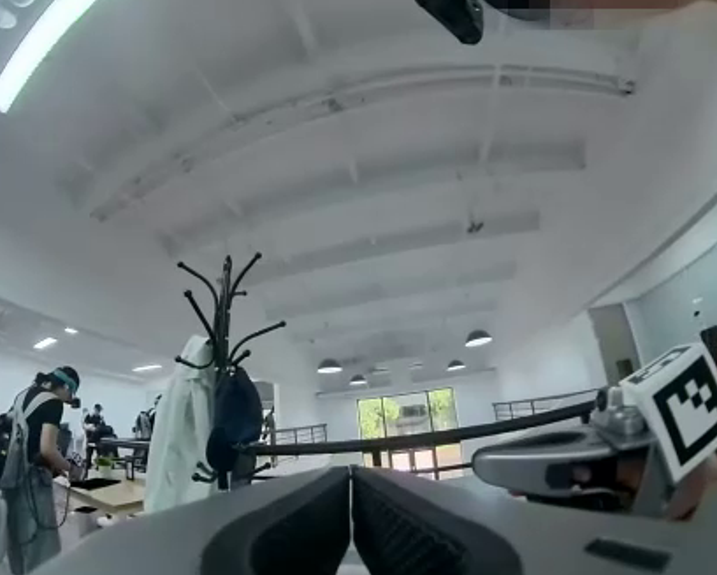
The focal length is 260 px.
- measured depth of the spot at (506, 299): 5286mm
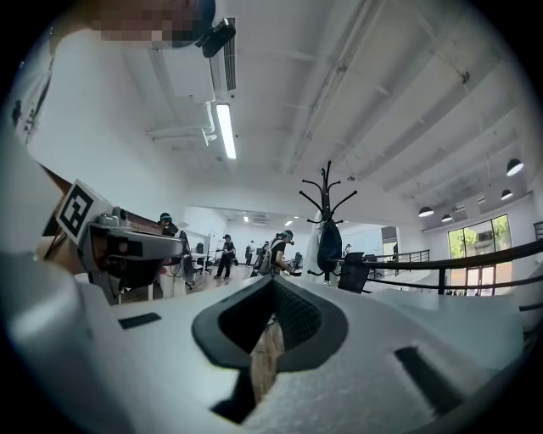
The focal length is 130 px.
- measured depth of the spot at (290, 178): 3816mm
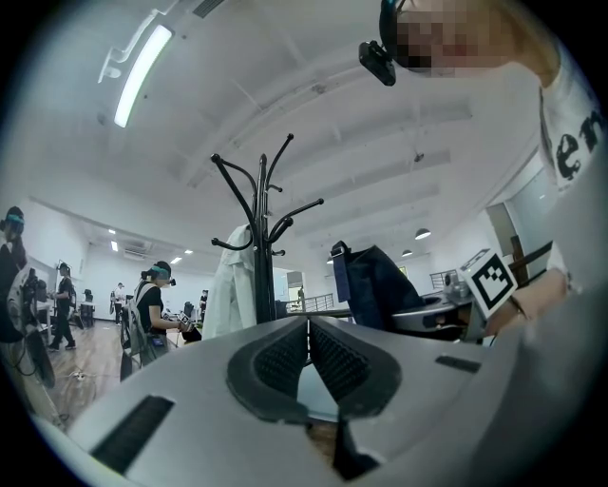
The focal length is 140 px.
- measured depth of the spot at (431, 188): 3122mm
